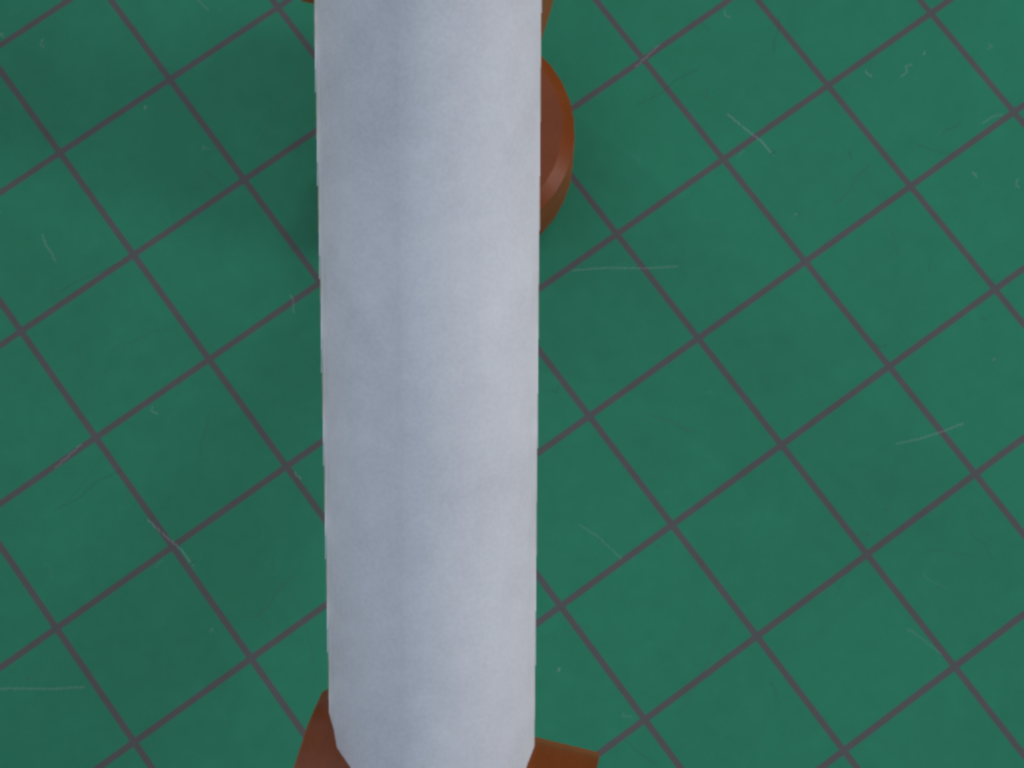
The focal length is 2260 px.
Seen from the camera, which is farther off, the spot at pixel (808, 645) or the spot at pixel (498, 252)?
the spot at pixel (808, 645)

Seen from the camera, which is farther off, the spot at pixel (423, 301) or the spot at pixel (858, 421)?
the spot at pixel (858, 421)

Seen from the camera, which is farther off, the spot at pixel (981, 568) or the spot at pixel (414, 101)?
the spot at pixel (981, 568)

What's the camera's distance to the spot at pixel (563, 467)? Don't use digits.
seventy-six centimetres

